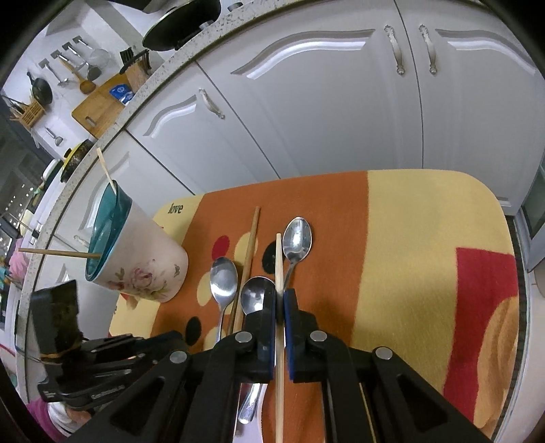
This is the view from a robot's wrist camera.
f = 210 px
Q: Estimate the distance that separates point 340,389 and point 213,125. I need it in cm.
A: 63.4
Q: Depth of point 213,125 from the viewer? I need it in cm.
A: 51.9
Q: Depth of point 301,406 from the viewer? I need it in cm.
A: 12.7
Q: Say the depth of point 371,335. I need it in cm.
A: 13.4
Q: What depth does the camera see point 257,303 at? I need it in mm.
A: 175
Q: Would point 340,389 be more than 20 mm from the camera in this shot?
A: yes
